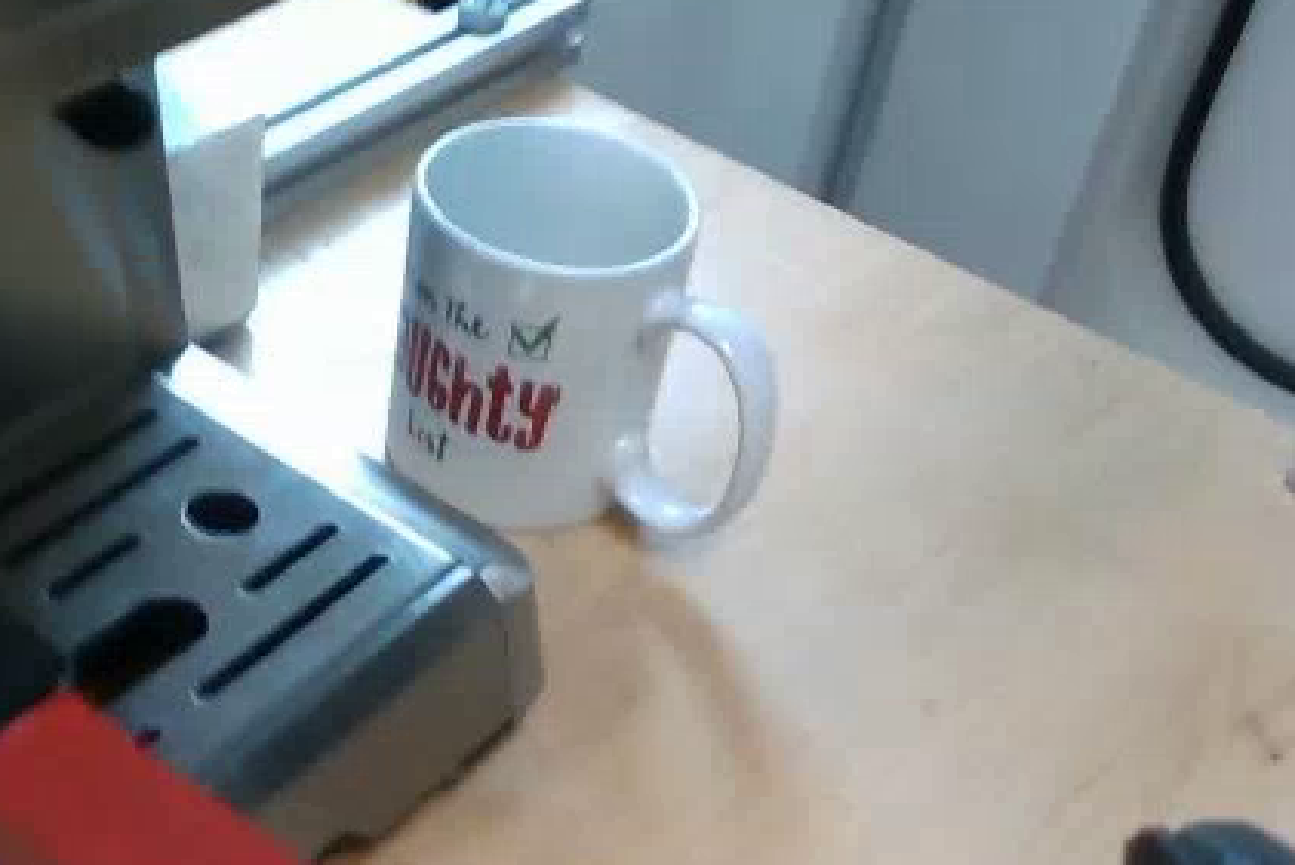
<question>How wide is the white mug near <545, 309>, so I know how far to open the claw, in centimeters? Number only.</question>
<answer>10.3</answer>
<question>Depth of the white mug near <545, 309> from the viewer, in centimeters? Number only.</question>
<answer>50.0</answer>
